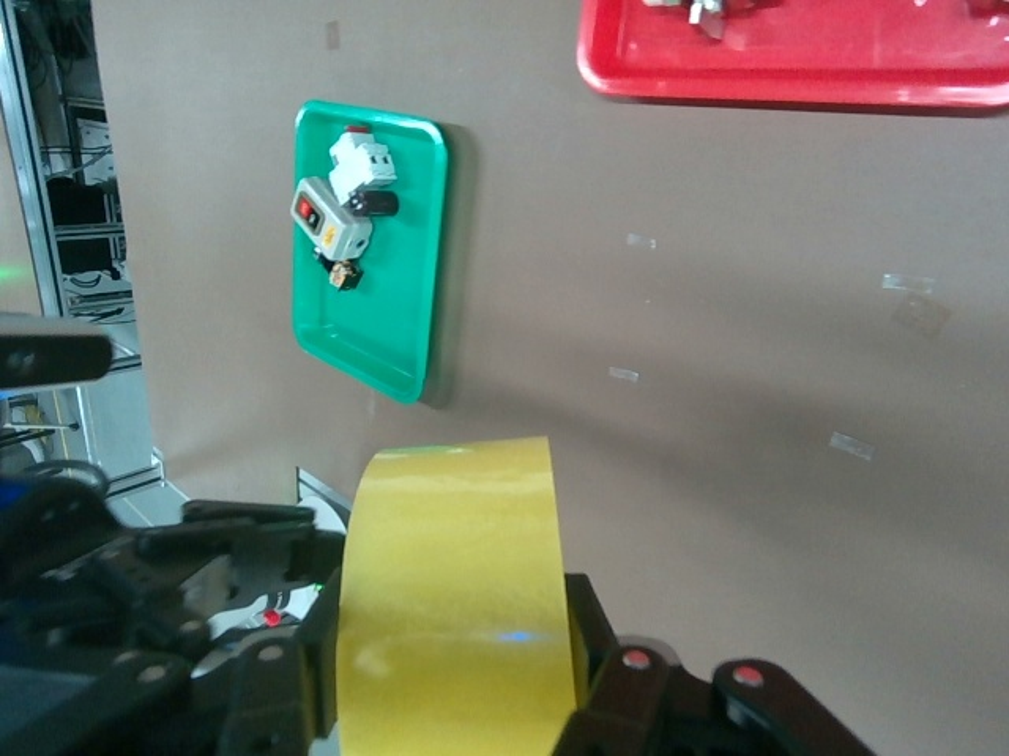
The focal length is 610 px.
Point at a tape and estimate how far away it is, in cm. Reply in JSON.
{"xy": [453, 646], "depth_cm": 11.7}
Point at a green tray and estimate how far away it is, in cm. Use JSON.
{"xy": [369, 331], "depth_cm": 81.5}
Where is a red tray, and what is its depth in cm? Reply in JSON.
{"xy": [905, 54], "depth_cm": 39.9}
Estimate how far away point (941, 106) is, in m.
0.384
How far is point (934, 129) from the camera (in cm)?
40.4
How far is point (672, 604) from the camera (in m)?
0.622
